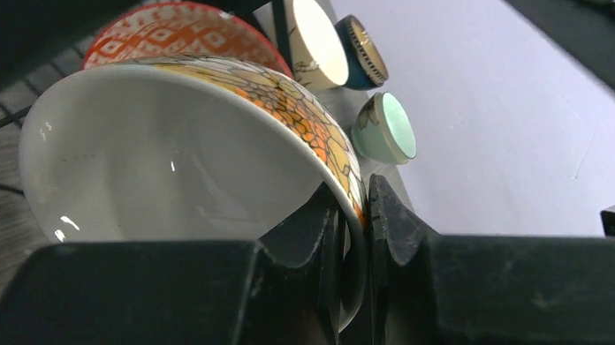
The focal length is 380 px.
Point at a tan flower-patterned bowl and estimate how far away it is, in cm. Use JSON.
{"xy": [183, 146], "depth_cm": 16.4}
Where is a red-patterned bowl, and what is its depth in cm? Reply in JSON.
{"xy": [162, 29], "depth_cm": 20.5}
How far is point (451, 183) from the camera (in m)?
0.774
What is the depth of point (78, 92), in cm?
11.2
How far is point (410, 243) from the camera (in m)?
0.079
